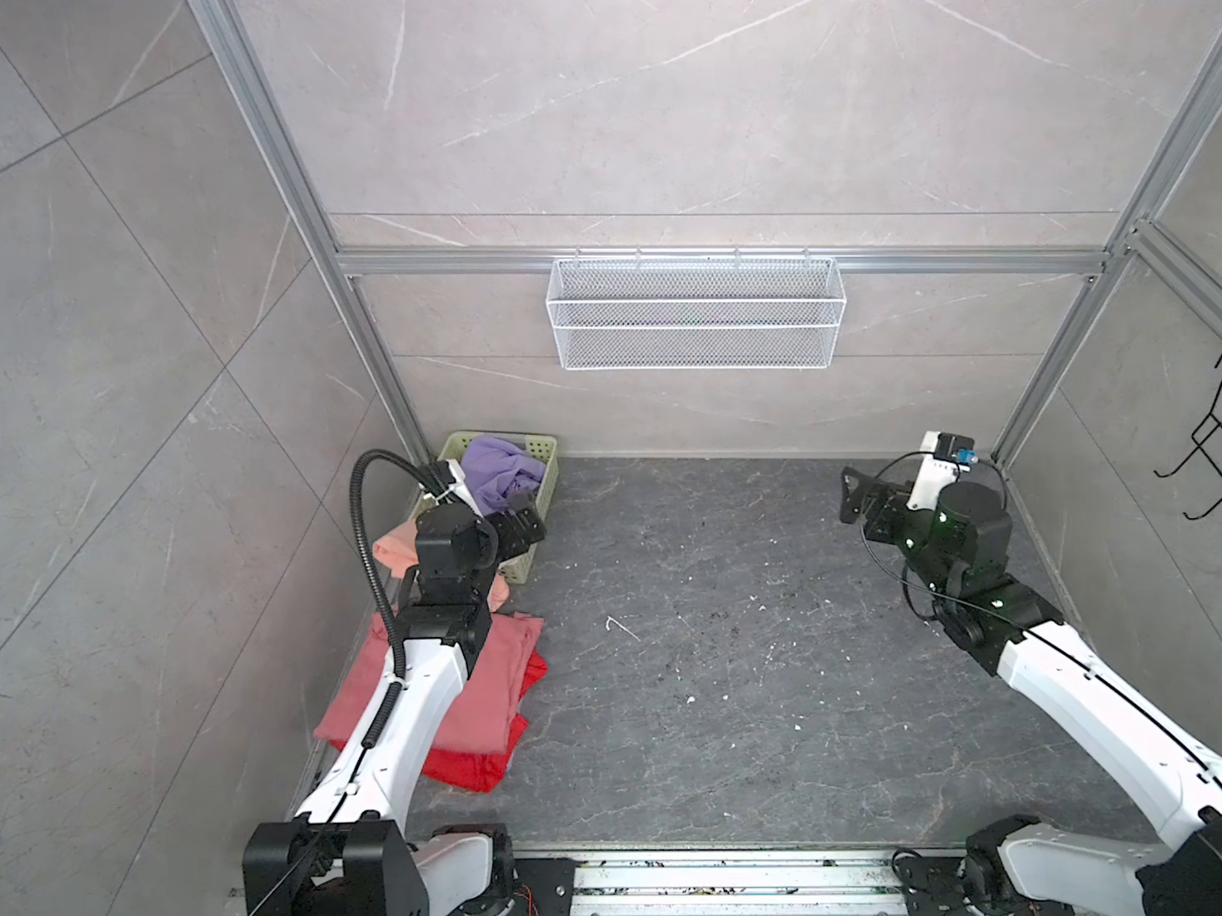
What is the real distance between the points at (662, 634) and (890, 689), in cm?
36.2
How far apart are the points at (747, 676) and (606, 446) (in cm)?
56.3
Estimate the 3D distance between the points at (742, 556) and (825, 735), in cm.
33.2
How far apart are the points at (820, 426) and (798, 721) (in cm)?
58.4
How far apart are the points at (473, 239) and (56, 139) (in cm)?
45.7
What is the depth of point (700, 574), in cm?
105.7
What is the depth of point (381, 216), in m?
0.899
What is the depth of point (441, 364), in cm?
109.5
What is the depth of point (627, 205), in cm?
88.4
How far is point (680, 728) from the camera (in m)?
0.884
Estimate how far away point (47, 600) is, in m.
0.534
